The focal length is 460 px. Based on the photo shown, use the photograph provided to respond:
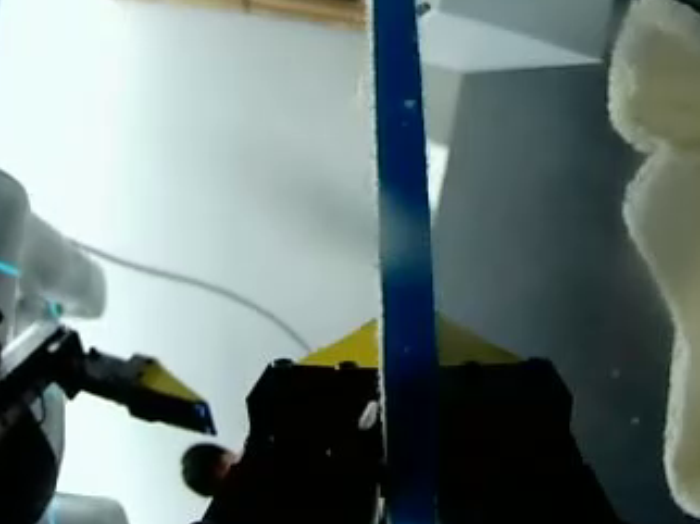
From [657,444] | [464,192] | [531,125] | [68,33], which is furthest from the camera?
[68,33]

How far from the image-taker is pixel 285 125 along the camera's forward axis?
58.25 inches

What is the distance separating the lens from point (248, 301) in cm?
167.8

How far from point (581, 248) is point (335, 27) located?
1.298 meters

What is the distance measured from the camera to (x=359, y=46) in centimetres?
139.8

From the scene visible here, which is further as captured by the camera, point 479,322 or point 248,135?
point 248,135

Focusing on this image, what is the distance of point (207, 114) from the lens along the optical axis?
4.779ft

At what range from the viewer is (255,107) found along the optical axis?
145.7 cm

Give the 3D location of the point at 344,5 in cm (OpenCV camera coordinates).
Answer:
(-3.4, -76.6, 123.8)

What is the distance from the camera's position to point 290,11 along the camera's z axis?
4.181 feet

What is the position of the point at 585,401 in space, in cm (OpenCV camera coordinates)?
(16.0, 10.7, 28.7)

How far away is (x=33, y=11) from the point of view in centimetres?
130.3

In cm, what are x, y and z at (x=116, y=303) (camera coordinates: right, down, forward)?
(-92.4, 20.7, 166.6)

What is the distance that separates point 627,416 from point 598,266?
0.111 metres

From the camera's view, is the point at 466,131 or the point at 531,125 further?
the point at 466,131

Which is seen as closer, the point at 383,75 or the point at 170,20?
the point at 383,75

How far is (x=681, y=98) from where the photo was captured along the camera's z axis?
0.096m

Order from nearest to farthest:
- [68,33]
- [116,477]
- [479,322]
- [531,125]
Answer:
1. [531,125]
2. [479,322]
3. [68,33]
4. [116,477]

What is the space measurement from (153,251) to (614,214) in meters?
1.609

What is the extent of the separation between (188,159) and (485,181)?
1.240 metres

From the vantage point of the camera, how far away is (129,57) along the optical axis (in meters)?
1.379

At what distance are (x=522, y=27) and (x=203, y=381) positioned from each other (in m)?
1.816

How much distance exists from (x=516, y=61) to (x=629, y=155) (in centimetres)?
21.1
